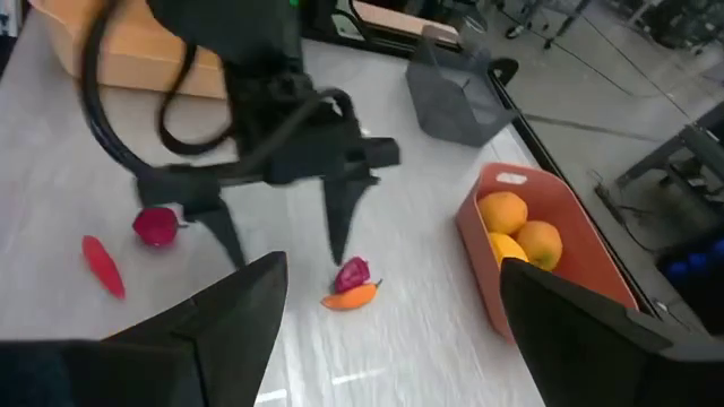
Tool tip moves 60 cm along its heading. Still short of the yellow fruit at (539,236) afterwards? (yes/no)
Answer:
No.
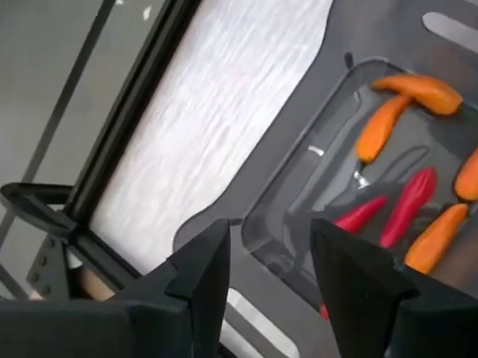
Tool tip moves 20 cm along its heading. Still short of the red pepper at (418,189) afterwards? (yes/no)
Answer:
No.
